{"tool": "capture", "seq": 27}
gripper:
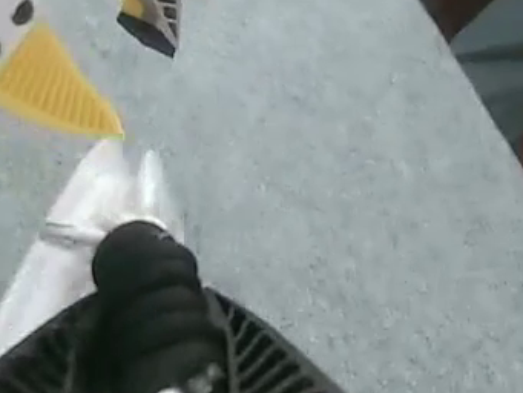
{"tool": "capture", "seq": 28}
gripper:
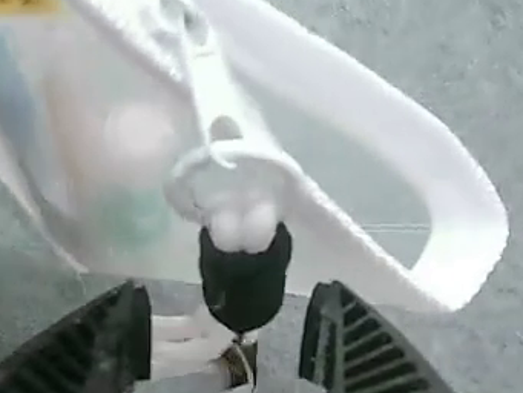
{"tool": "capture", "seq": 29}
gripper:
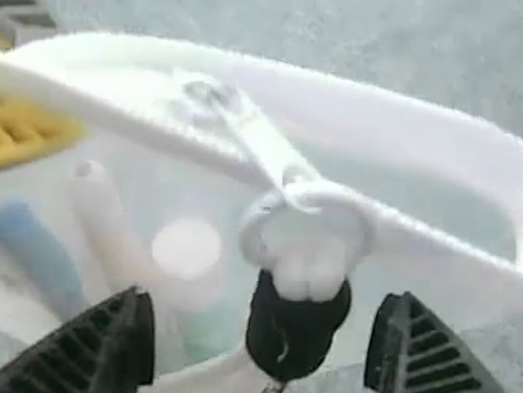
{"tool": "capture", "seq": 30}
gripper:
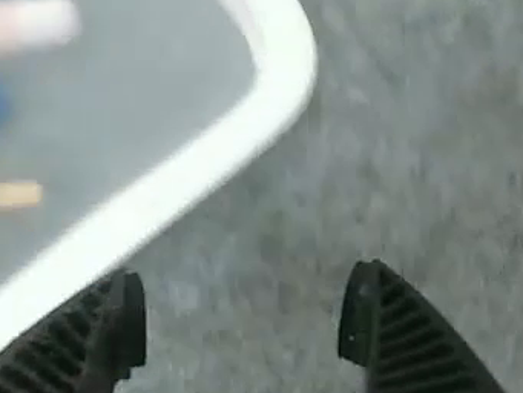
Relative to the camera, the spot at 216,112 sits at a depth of 0.170 m.
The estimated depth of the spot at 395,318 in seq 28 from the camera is 0.374 m.
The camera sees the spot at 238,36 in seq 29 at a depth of 0.475 m.
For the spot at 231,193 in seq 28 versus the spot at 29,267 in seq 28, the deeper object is the spot at 29,267 in seq 28.
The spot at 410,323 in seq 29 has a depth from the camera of 0.122 m.
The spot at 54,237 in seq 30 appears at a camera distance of 0.161 m.
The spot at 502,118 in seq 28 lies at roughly 0.457 m from the camera.
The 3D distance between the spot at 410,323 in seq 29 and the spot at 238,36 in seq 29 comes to 0.379 m.
